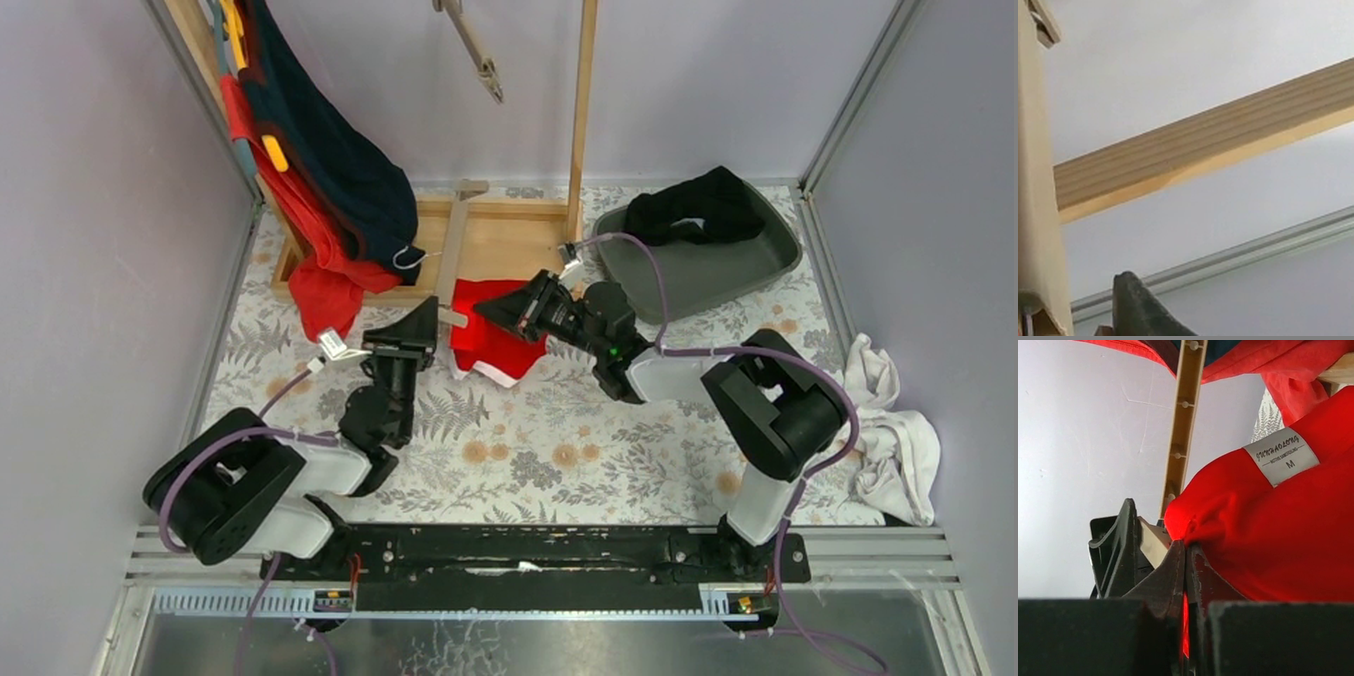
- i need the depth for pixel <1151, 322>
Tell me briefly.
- The image puts pixel <1151, 322> at a depth of 108 mm.
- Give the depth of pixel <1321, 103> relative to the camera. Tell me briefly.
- From the lens, pixel <1321, 103> is about 460 mm away.
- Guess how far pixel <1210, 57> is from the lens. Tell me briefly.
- Along the camera's viewing axis, pixel <1210, 57> is 732 mm out.
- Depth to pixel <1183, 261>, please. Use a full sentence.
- From where the picture was taken, pixel <1183, 261> is about 1011 mm away.
